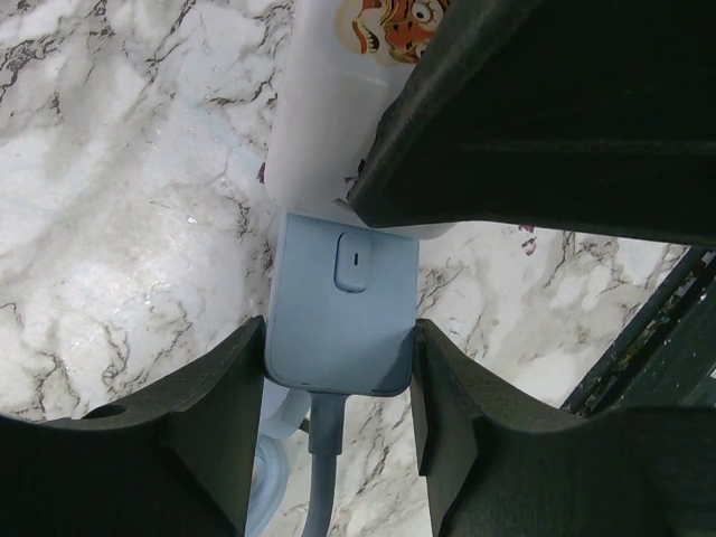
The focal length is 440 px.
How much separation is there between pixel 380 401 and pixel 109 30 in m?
0.205

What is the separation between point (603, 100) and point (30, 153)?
0.663ft

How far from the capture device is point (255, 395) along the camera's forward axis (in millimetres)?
130

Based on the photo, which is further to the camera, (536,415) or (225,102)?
(225,102)

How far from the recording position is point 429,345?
0.393 feet

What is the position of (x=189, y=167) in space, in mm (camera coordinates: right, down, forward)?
(-74, -46, 188)

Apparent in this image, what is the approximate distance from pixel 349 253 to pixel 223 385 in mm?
50

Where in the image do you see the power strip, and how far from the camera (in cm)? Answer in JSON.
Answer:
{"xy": [341, 324], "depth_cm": 12.4}

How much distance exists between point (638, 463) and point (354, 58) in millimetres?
70

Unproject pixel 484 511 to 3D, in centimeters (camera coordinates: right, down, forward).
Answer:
(2.0, 3.8, 7.0)

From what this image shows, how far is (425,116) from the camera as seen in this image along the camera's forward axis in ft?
0.228

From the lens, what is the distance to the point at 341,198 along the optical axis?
0.107 meters

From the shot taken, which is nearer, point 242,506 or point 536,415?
point 536,415

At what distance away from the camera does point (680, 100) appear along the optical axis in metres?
0.059

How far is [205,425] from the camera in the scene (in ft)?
0.293

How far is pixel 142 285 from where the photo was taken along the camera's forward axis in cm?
19.1

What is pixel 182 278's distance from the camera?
0.638 ft

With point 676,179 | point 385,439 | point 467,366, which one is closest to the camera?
point 676,179
